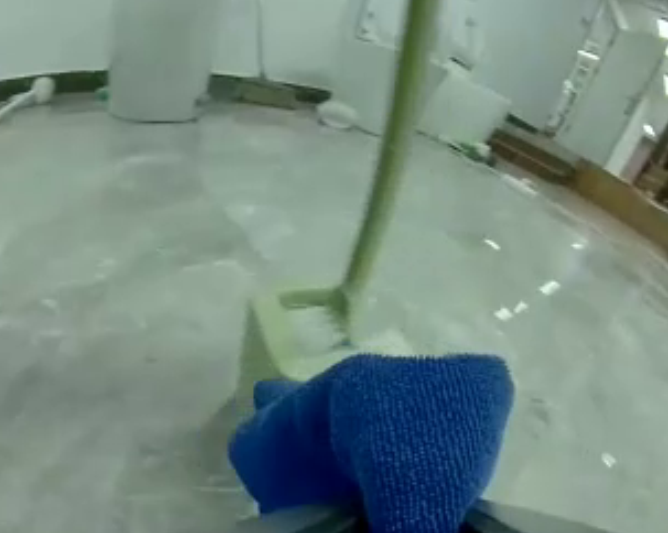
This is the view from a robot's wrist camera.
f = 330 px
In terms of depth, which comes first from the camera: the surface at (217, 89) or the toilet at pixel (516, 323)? not in frame
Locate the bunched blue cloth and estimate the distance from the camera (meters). (393, 443), 0.078 m
